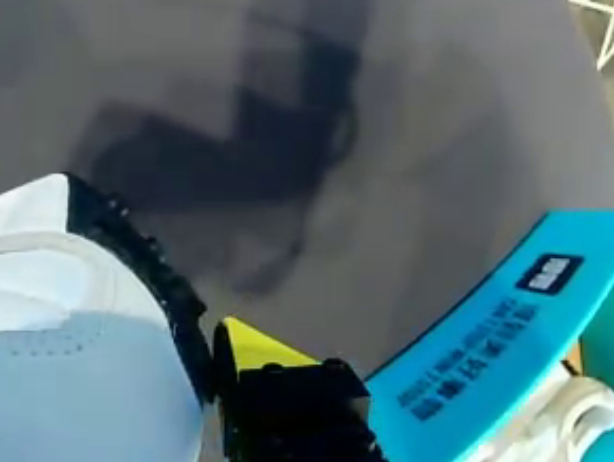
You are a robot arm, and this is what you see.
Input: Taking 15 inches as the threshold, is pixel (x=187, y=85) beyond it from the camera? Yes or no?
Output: no
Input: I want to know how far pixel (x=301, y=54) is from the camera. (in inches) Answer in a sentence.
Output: The camera is 13.5 inches from pixel (x=301, y=54).
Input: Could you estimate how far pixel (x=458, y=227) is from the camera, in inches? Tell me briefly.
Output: Somewhere near 16.4 inches.
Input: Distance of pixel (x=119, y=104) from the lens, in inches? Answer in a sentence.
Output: It's 11.5 inches away.
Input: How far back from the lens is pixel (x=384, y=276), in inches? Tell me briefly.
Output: About 15.2 inches.
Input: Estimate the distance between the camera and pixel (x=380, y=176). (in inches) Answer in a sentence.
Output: The depth is 14.9 inches.
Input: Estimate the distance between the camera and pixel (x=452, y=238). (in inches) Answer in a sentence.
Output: It's roughly 16.3 inches from the lens.
